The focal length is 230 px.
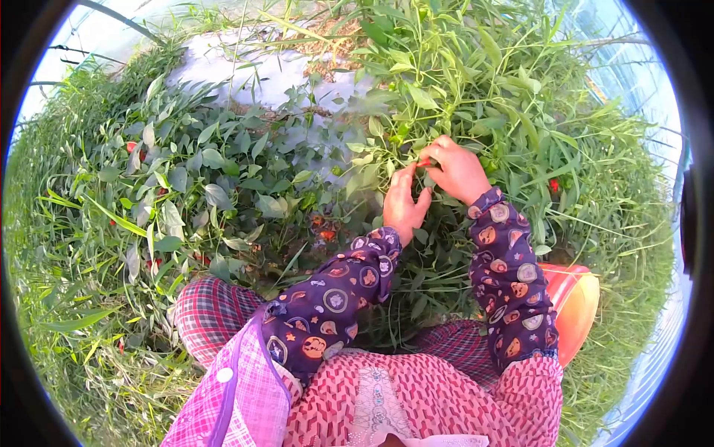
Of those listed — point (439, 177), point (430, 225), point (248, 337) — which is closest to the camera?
point (248, 337)

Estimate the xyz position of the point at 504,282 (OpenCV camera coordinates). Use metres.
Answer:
(0.238, 0.093, 0.285)

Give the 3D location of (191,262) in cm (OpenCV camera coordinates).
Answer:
(-33.1, 8.3, 38.7)

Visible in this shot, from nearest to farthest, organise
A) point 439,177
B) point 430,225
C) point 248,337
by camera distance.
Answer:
point 248,337
point 439,177
point 430,225

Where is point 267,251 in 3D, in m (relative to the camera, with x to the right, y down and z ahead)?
(-0.193, 0.070, 0.504)

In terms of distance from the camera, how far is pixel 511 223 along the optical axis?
29.2cm

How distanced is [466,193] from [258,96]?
678 millimetres

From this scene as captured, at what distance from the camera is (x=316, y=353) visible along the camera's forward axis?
235mm

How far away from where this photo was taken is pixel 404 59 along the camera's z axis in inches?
11.22

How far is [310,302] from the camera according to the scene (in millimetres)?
287

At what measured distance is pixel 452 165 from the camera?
0.33 metres

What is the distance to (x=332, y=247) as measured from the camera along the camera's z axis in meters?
0.63

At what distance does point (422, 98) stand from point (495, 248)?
25.1cm

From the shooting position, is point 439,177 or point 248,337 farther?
point 439,177

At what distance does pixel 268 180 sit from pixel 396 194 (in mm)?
263

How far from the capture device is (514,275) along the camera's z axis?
0.28 metres

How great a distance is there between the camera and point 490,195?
0.997ft

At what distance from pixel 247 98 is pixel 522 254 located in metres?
0.84

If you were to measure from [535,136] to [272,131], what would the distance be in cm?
64.0

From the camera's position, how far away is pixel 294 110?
60.0 cm

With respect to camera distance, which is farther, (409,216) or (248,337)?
(409,216)

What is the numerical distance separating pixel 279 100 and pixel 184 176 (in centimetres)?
50.5
